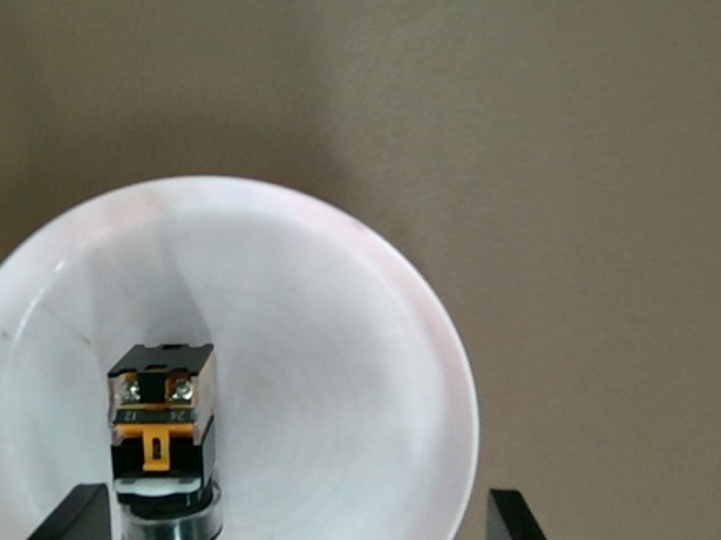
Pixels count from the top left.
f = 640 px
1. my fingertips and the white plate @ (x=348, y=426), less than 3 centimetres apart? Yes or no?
No
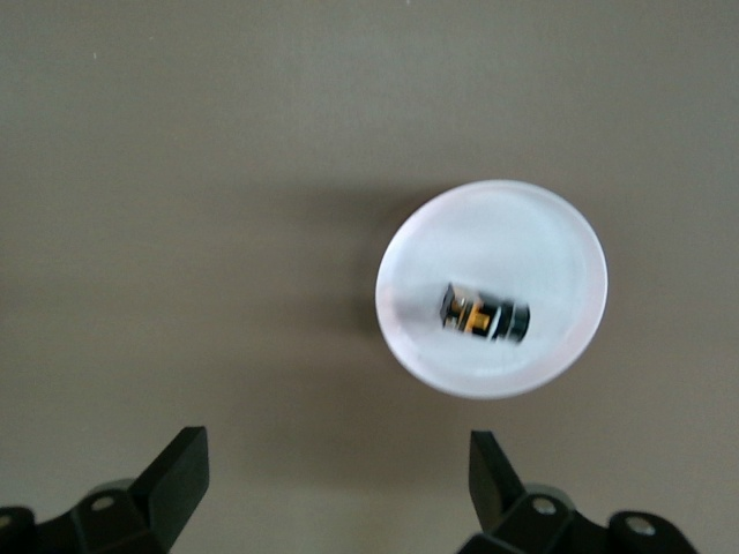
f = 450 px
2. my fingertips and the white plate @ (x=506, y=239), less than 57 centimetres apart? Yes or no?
Yes
